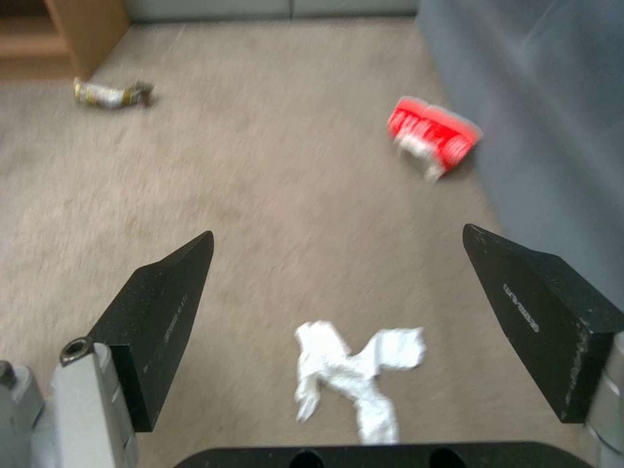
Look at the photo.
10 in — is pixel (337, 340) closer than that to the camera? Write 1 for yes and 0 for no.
0
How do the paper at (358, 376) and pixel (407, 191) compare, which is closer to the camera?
paper at (358, 376)
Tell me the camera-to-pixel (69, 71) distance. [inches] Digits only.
33.2
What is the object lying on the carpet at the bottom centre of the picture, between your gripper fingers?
It is a crumpled, twisted piece of white material that looks like tissue or paper.
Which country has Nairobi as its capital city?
Kenya
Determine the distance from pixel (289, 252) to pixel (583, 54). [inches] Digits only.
14.9
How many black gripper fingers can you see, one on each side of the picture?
There are two black gripper fingers.
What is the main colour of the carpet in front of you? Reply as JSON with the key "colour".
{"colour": "beige"}
